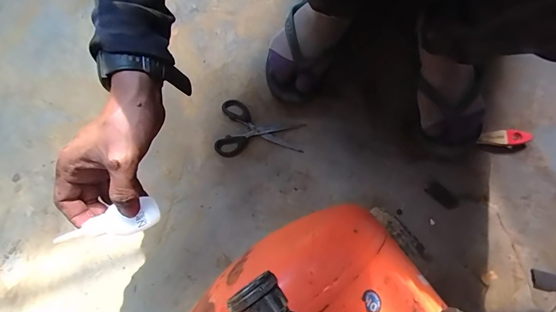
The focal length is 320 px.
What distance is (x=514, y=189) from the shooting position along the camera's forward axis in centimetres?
51.7

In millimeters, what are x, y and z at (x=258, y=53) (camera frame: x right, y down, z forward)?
(-36, -182, 578)

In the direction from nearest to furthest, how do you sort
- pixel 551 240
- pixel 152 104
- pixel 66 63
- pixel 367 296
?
pixel 367 296, pixel 152 104, pixel 551 240, pixel 66 63

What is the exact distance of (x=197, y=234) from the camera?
49.7 cm

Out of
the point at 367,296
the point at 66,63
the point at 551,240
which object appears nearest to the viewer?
the point at 367,296

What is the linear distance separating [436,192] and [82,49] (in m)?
0.652

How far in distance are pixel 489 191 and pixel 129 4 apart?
0.553 m

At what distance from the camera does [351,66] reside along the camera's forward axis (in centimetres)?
54.3

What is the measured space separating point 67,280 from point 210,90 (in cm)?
36.3

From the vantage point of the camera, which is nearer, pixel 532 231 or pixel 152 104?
pixel 152 104

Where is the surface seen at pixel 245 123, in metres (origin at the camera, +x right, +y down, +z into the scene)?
(-0.055, -0.055, 0.545)

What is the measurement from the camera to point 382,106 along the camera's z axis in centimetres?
54.4

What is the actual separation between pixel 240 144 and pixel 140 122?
0.843 feet

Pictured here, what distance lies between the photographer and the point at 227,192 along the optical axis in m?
0.516

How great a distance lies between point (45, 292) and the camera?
0.479 metres

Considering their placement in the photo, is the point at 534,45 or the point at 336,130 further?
the point at 336,130

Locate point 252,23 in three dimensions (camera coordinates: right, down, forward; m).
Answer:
(-0.047, -0.243, 0.592)

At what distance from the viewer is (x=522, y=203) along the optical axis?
515mm

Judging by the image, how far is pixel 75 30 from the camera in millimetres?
572

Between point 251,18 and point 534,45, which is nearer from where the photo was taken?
point 534,45

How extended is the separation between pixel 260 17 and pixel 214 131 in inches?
9.20

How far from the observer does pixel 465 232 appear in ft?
1.635

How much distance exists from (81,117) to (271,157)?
340 millimetres
